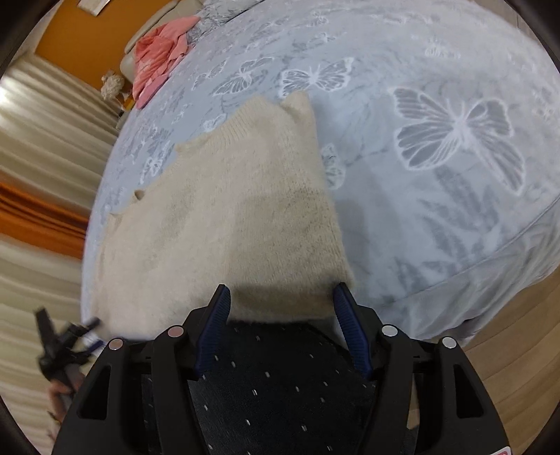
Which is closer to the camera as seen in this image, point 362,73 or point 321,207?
point 321,207

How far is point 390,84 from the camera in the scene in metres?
0.17

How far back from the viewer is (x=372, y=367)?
0.197ft

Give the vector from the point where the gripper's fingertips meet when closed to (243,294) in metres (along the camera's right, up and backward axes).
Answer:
(-0.028, -0.004, -0.016)

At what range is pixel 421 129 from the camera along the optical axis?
0.473ft

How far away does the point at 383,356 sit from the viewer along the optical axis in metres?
0.06

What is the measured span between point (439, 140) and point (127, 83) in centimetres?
251.7

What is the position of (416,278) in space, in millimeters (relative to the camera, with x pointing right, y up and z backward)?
(93, -29, -126)

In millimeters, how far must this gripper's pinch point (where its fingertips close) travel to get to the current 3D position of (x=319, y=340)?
50

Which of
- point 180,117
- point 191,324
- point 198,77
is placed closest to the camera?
point 191,324

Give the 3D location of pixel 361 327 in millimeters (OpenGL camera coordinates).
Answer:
(32, -37, -77)

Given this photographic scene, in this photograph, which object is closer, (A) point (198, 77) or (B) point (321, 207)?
(B) point (321, 207)

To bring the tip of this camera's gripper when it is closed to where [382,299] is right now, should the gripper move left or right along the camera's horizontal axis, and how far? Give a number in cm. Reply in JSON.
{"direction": "right", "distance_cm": 6.9}

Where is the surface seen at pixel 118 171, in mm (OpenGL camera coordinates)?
(-587, 229, -595)

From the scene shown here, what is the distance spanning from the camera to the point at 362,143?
171mm

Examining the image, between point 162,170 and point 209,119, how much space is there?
0.14 metres

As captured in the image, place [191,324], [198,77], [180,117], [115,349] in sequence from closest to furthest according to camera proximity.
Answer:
[115,349] → [191,324] → [180,117] → [198,77]

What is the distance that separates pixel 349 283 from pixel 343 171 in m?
0.10

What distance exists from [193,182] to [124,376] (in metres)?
0.22

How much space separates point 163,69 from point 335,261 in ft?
4.87

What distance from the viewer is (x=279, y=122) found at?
184 mm

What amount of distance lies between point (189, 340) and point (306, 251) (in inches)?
3.27

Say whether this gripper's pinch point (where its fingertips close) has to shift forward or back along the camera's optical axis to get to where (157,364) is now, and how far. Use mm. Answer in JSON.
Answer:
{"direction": "back", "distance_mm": 75}

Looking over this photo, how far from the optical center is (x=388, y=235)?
14.1 centimetres

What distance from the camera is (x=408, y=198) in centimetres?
14.0

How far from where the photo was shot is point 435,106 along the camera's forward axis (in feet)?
0.46

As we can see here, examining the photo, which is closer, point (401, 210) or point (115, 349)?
point (115, 349)
